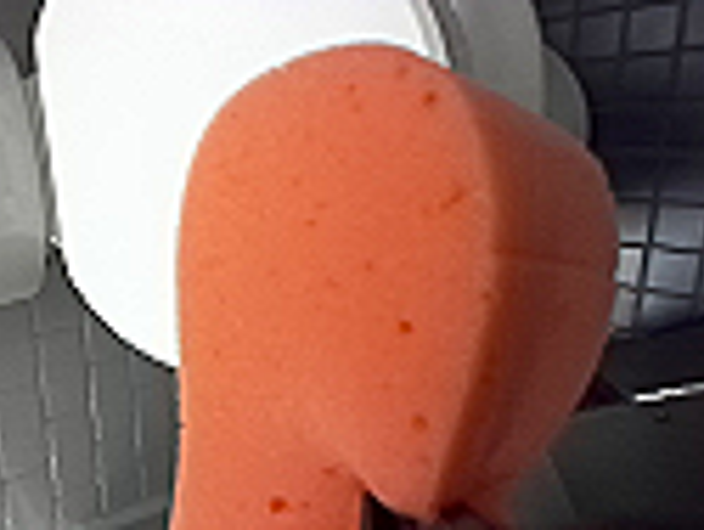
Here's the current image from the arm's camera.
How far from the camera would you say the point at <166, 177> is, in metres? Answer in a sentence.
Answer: The z-distance from the camera to the point at <166, 177> is 0.347 m.
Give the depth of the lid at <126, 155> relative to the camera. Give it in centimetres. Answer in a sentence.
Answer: From the viewpoint of this photo, the lid at <126, 155> is 38.0 cm away.
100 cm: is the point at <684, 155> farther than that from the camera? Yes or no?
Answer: no
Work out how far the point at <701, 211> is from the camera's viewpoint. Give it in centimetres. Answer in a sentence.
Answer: The camera is separated from the point at <701, 211> by 55.0 cm.
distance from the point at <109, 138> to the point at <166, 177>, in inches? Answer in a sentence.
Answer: The point at <109, 138> and the point at <166, 177> are 3.6 in apart.
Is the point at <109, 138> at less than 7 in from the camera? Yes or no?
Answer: no
